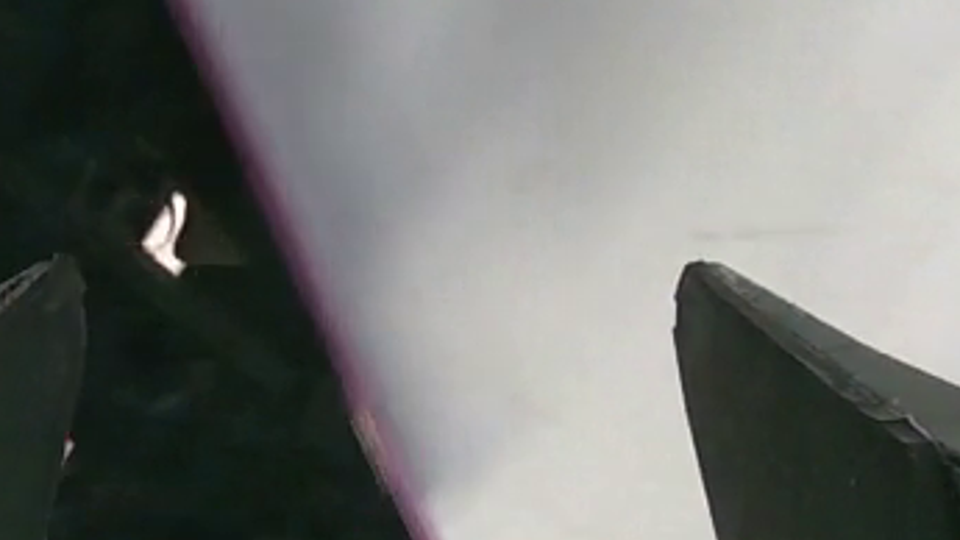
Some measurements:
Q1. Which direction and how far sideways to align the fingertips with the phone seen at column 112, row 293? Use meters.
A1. Left by 0.048 metres

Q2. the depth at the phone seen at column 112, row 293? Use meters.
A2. Approx. 0.193 metres

